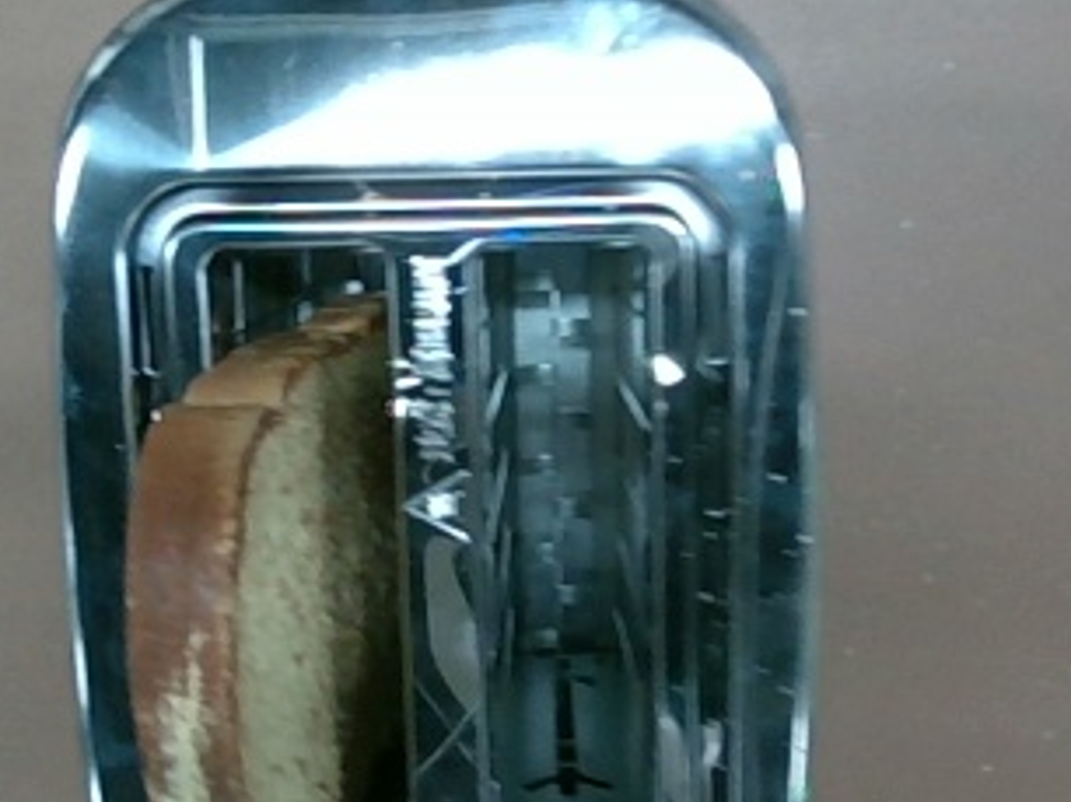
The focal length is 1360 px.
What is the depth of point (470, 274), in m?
0.267
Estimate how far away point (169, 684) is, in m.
0.225
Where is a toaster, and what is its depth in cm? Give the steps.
Pixel: (537, 152)
Opposite edges: (67, 493), (809, 471)
Size in the image = √((809 - 67)² + (493 - 471)²) = 742 px
Actual size ≈ 15.0 cm
Distance from the camera = focal length · actual size / size in the image = 1360 · 15.0 / 742 = 27.5 cm
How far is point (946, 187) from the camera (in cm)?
45.2
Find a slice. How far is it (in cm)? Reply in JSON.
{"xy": [264, 520], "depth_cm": 24.4}
